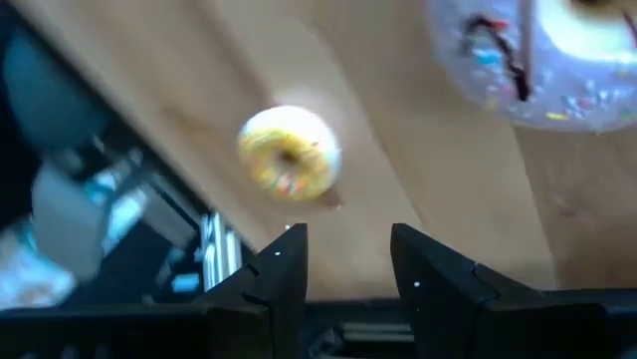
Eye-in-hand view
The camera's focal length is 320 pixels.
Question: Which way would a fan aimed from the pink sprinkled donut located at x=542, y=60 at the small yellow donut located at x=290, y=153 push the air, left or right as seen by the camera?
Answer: Left

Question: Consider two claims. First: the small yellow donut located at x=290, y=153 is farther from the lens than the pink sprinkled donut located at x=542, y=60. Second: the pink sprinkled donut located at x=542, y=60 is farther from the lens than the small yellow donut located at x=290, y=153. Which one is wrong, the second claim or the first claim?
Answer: The second claim

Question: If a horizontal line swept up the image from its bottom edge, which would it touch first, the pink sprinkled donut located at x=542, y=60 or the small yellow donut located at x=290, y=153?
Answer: The small yellow donut

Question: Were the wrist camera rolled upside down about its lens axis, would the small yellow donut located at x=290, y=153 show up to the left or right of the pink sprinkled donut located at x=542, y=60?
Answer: Right

